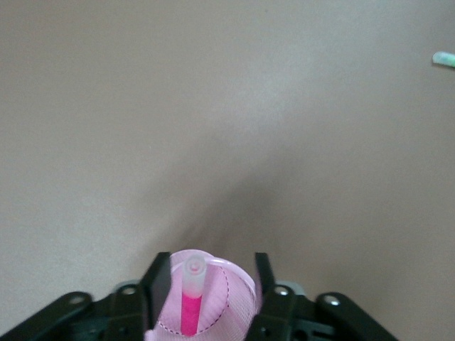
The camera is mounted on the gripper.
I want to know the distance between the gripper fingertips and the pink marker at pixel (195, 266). 2.1 cm
